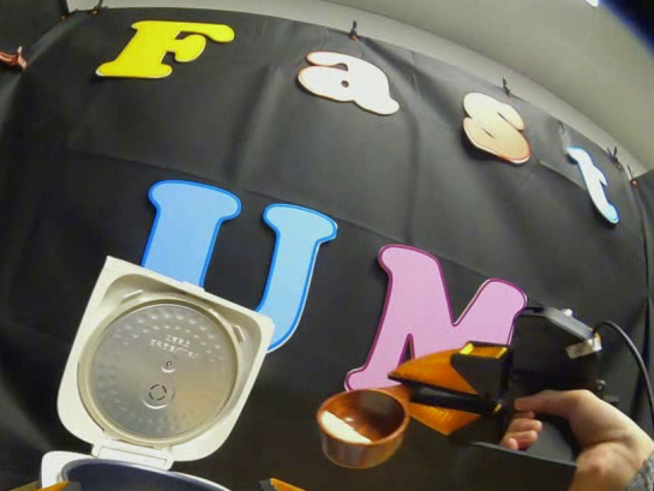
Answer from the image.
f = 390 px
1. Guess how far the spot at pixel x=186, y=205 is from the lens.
About 24.5 inches from the camera.
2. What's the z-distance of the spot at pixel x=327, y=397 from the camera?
23.9 inches.
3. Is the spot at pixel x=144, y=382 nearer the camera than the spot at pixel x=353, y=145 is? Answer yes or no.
Yes.
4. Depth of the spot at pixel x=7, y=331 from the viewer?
The depth is 18.9 inches.
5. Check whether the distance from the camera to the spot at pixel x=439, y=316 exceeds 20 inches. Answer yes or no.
Yes.
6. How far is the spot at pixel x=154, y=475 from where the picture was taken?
12.8 inches.
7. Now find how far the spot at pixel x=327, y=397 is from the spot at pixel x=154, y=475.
approx 13.4 inches
